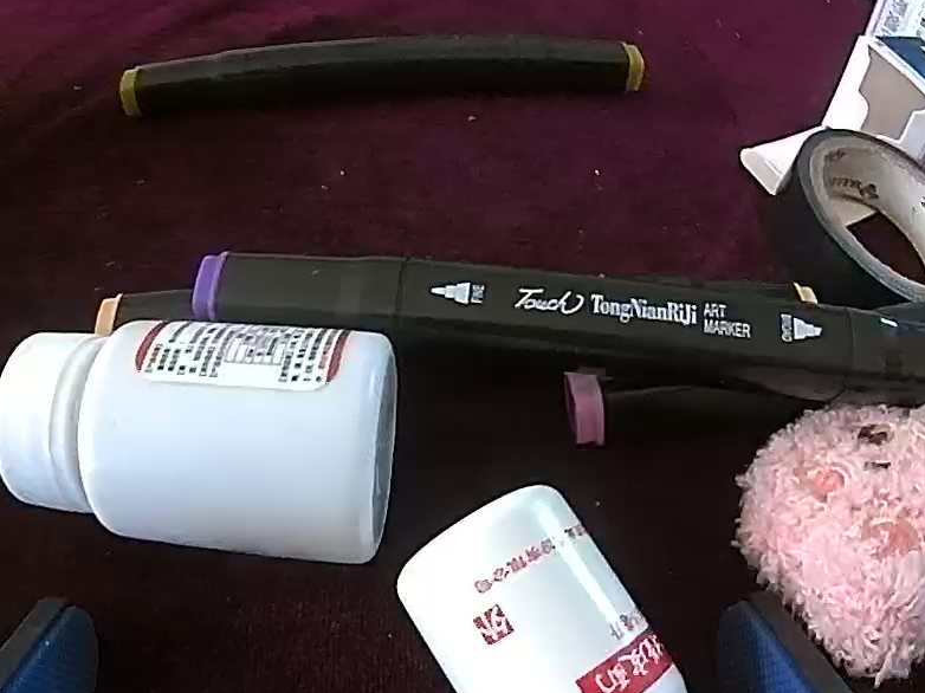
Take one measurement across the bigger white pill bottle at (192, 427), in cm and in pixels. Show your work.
Physical span ≈ 3.4 cm
Endpoints: (182, 545), (202, 320)
Apparent span = √((202 − 182)² + (545 − 320)²) = 226 px
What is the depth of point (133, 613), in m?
0.115
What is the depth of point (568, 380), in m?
0.126
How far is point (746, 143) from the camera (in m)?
0.182
